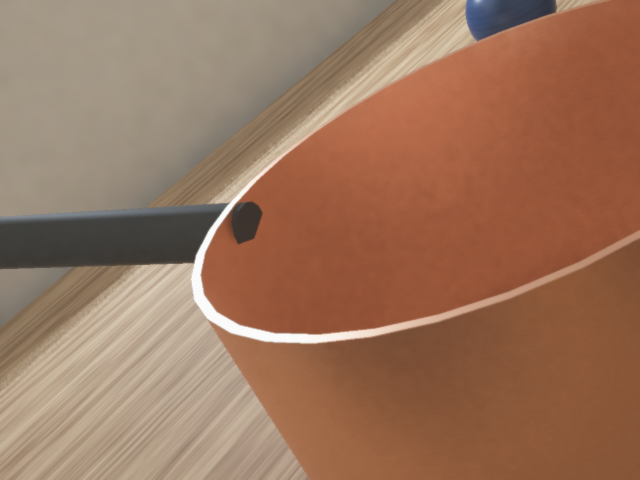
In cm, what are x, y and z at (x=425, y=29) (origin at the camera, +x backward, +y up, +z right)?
(-91.5, 18.5, 9.3)

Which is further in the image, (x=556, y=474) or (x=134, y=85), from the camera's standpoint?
(x=134, y=85)

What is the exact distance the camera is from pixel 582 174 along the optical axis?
42.2cm

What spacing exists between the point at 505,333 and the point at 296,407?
0.07 meters

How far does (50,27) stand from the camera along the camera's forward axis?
80.7 cm

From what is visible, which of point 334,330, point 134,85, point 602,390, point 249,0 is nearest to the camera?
point 602,390

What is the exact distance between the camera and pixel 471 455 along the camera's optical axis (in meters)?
0.26

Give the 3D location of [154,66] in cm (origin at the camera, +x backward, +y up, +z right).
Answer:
(-87.4, 14.5, -13.9)

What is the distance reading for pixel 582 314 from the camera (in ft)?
0.77

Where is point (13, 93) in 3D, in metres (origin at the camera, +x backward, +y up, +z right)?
(-0.783, 0.110, -0.230)

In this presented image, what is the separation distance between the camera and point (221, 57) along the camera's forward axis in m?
0.93

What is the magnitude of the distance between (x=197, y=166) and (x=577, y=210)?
490 mm

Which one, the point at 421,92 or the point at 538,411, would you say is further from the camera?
the point at 421,92

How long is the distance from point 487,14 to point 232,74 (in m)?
0.30

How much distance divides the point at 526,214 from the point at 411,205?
1.95 inches

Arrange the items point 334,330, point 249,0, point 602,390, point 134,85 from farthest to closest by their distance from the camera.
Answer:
1. point 249,0
2. point 134,85
3. point 334,330
4. point 602,390

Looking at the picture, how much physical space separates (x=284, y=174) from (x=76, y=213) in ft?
0.28

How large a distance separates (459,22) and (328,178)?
1.692 ft

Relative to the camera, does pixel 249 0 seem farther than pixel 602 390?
Yes

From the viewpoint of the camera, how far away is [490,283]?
1.461 feet

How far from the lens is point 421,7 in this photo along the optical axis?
0.99m

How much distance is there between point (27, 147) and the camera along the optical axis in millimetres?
789

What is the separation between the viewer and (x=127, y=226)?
0.39m
